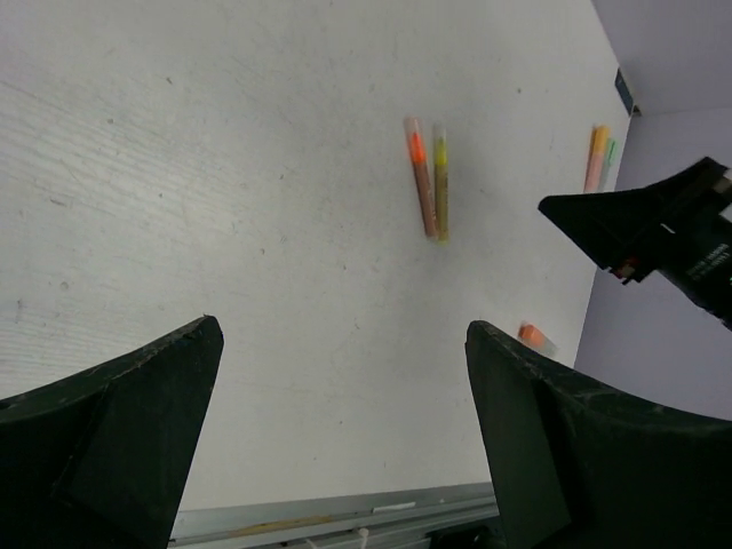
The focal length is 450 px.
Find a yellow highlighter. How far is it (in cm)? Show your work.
Pixel: (438, 130)
Edges: (439, 123), (442, 241)
Size in the image = √((442 - 439)² + (241 - 123)²) = 118 px
Actual size ≈ 11.7 cm
Distance from the camera = focal length · actual size / size in the image = 450 · 11.7 / 118 = 44.6 cm
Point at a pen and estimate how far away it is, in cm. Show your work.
Pixel: (418, 153)
Edges: (411, 118), (434, 238)
Size in the image = √((434 - 411)² + (238 - 118)²) = 122 px
Actual size ≈ 11.7 cm
Distance from the camera = focal length · actual size / size in the image = 450 · 11.7 / 122 = 43.2 cm
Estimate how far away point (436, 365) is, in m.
0.493
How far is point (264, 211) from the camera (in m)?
0.321
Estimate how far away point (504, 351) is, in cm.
11.0
